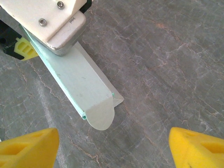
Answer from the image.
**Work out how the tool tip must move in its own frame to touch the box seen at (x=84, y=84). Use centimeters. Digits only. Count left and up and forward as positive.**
2.8, 1.4, 4.8

